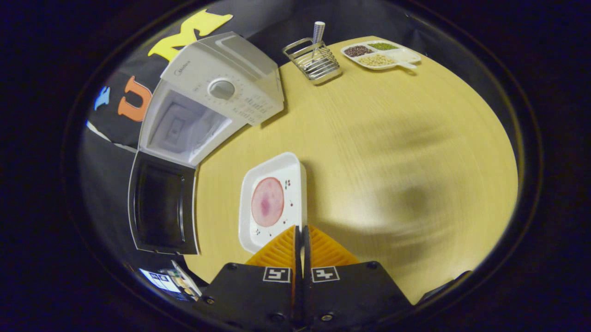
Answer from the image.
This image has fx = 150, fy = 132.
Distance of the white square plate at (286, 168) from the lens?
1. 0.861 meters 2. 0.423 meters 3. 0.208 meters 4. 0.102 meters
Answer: 3
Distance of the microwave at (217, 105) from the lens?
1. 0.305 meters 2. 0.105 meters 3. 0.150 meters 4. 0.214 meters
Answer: 4
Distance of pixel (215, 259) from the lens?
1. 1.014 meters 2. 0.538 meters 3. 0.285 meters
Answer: 3
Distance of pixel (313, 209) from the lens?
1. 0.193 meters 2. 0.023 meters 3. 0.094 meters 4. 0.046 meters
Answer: 1
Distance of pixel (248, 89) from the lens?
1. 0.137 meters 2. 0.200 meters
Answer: 2
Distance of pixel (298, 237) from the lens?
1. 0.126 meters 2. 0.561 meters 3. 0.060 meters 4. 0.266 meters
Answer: 1
